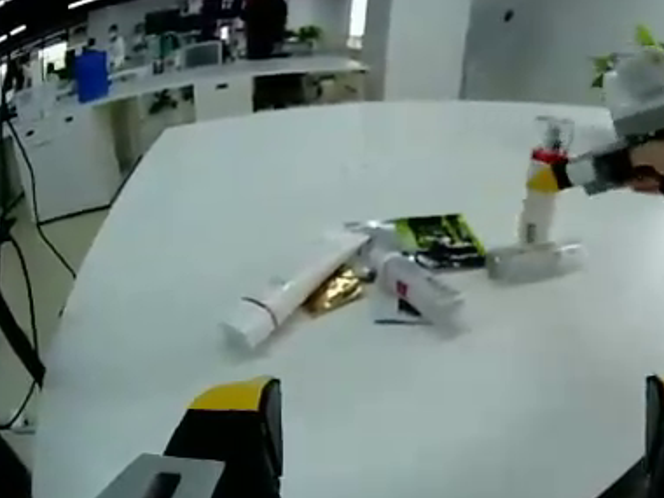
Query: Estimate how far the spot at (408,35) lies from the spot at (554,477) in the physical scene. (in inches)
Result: 115.8 inches
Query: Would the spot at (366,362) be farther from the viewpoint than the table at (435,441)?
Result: yes
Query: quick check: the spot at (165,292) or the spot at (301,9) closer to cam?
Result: the spot at (165,292)
